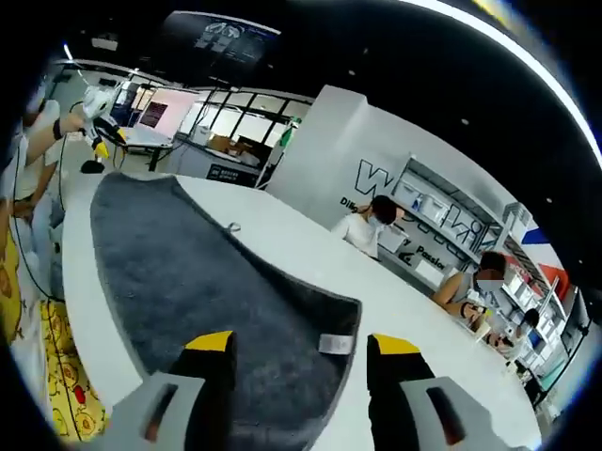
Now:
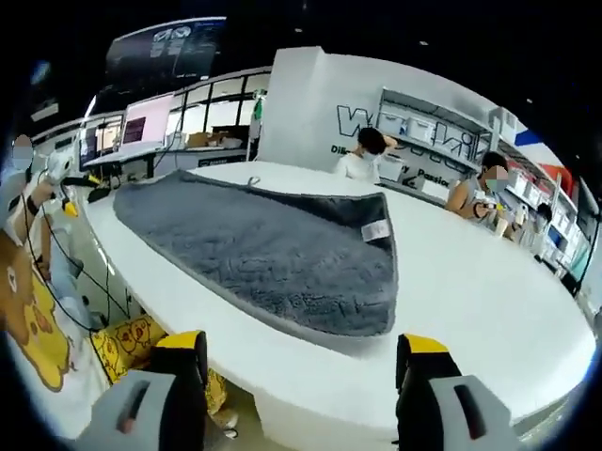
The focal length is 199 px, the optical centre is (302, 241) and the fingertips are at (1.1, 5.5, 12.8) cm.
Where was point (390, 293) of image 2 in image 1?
[314, 431]
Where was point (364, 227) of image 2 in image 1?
[325, 336]
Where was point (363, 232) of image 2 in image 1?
[321, 341]
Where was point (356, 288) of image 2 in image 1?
[277, 419]
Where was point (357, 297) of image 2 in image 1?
[272, 430]
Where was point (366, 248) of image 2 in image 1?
[316, 362]
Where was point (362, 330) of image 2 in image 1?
out of view
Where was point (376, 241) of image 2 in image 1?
[332, 356]
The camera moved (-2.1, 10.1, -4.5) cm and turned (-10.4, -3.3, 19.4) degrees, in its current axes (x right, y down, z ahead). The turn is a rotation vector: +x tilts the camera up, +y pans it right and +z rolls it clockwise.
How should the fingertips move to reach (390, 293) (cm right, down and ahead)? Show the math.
Match in image 1: (314, 431)
Lens distortion: too large to triangulate
Estimated depth ≈ 21.9 cm
Right of the camera ≈ 10.7 cm
Down from the camera ≈ 6.3 cm
Offset = (right, down, depth) - fingertips = (10.7, 6.3, 21.9) - (1.1, 5.5, 12.8) = (9.6, 0.8, 9.1) cm
Is that point where the fingertips would close? no
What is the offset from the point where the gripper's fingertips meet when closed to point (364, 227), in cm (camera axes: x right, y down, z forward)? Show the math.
Match in image 1: (325, 336)
Lens distortion: too large to triangulate
Estimated depth ≈ 35.9 cm
Right of the camera ≈ 11.6 cm
Down from the camera ≈ -2.6 cm
Offset = (right, down, depth) - fingertips = (11.6, -2.6, 35.9) - (1.1, 5.5, 12.8) = (10.5, -8.1, 23.1) cm
Is that point where the fingertips would close? no
